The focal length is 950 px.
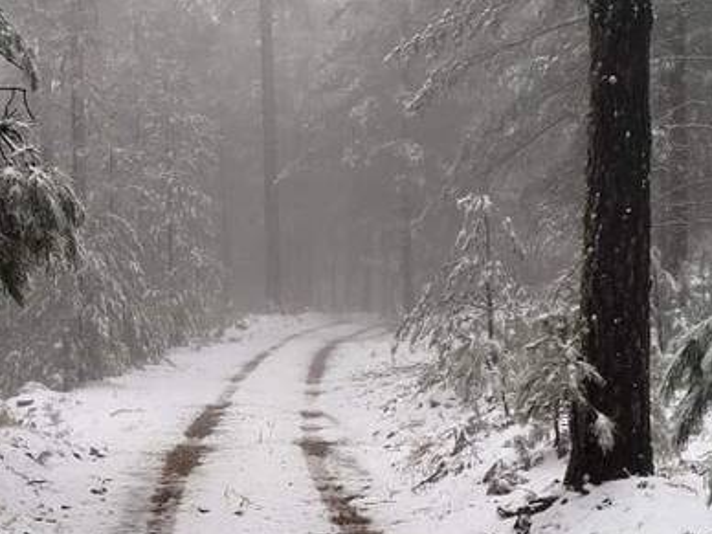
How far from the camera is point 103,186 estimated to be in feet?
89.0

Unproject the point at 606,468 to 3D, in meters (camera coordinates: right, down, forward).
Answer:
(2.13, 1.72, 8.42)

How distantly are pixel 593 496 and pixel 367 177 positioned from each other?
3545 cm

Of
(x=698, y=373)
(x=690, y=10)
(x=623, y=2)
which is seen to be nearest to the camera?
(x=698, y=373)

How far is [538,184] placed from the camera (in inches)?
780

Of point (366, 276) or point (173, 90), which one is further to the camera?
point (366, 276)

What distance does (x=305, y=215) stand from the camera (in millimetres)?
52436

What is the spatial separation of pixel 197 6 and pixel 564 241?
27.3 m

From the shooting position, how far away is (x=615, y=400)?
27.6ft

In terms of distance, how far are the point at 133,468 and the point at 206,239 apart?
31.1 m

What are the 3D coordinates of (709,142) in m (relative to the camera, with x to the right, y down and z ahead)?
(6.95, -2.48, 19.36)

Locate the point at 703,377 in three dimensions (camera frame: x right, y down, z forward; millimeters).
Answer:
(1948, 615, 5569)

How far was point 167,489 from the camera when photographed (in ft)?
37.0

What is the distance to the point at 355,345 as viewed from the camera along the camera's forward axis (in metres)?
29.6

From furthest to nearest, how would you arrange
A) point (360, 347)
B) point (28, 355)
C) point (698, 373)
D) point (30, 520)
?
point (360, 347), point (28, 355), point (30, 520), point (698, 373)

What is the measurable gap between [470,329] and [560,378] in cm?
649

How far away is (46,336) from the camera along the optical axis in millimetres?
22594

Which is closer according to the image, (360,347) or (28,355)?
(28,355)

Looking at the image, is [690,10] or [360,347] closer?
[690,10]

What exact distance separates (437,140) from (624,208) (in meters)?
30.3

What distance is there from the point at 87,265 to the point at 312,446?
31.3ft

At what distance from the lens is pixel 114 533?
9.62 metres

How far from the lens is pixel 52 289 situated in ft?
71.5
